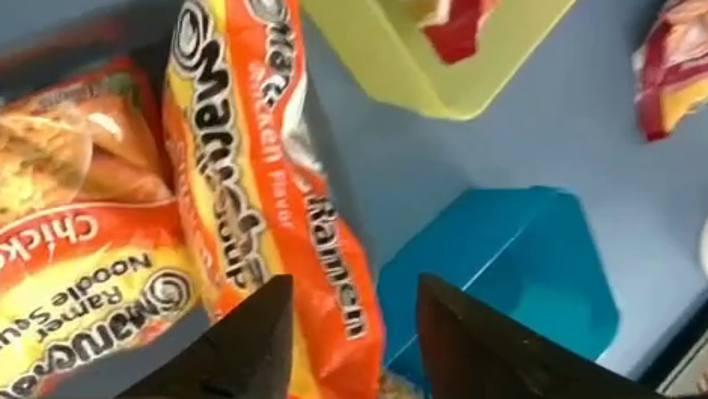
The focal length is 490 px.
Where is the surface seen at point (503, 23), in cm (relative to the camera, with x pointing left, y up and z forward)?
(-7.8, 9.2, 26.5)

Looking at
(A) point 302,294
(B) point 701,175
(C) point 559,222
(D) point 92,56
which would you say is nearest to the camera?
(A) point 302,294

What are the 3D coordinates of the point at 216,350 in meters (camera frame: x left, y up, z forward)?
(0.020, -0.022, 0.069)

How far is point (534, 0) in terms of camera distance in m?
0.26

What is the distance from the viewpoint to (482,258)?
267 mm

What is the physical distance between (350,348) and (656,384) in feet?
1.56

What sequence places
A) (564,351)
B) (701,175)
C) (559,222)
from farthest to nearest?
(701,175), (559,222), (564,351)

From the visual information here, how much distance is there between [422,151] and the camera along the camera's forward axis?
1.000ft

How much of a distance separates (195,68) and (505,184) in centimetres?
26.4

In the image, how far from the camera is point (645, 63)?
1.274ft

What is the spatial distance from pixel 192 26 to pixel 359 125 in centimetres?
15.8

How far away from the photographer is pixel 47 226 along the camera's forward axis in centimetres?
11.3

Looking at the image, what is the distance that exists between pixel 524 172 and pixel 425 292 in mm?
280

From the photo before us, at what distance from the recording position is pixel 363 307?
121 mm

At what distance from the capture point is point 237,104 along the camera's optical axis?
123 millimetres

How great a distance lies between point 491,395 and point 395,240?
23.5cm

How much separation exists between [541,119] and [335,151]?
16.5 centimetres

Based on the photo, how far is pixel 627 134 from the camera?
40.7 centimetres

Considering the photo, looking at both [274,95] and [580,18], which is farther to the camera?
[580,18]

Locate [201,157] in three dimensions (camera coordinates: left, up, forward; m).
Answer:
(0.039, 0.011, 0.124)

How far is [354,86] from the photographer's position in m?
0.27

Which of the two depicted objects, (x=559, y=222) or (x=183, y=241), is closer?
(x=183, y=241)

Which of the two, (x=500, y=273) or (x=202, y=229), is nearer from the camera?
(x=202, y=229)
